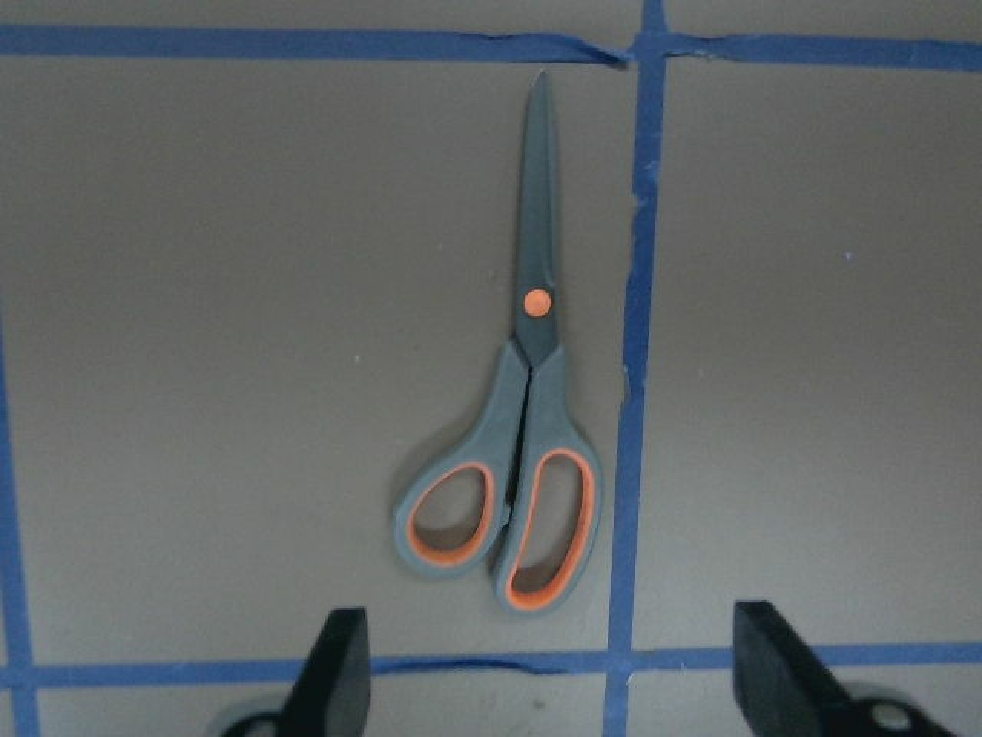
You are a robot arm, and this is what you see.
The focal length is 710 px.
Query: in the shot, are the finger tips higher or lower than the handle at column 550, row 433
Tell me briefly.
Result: The finger tips are lower in the shot.
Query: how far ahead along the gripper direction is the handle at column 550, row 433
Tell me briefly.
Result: 11.5 cm more.
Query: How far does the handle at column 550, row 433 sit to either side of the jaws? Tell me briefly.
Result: For the handle at column 550, row 433: 0.8 cm right.
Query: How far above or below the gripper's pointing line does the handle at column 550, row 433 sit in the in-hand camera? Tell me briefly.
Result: Jog 2.2 cm up.
